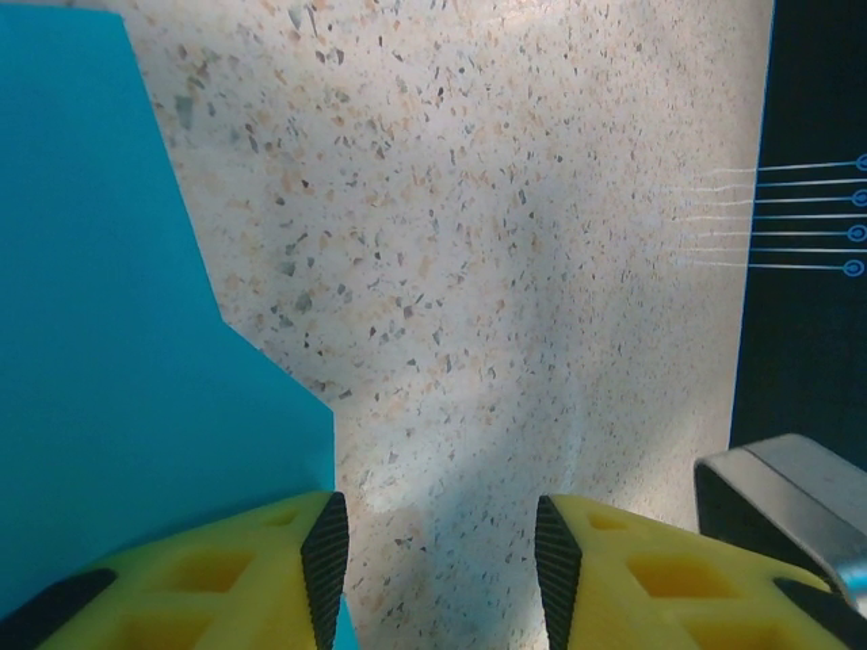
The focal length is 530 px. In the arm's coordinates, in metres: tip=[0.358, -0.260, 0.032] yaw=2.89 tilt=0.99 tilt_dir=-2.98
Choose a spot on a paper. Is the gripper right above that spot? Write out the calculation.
Paper: at (123, 352)
Going straight down, the gripper lands at: (345, 483)
Gap right in the picture: about -0.042 m
Gap up in the picture: about 0.034 m
Picture right, in the arm's axes = (cos(yaw), sin(yaw)) = (cos(2.89), sin(2.89)) = (-0.969, 0.249)
Picture up, in the arm's axes = (-sin(yaw), cos(yaw)) = (-0.249, -0.969)
Move = gap right * picture right + gap up * picture up = -0.042 * (-0.969, 0.249) + 0.034 * (-0.249, -0.969) = (0.032, -0.043) m
Goal = tip + move = (0.358, -0.260) + (0.032, -0.043) = (0.390, -0.303) m
Distance to move = sqrt(0.032^2 + (-0.043)^2) = 0.054 m
Lined up (within 0.02 m)? 0.054 >= 0.02, so no
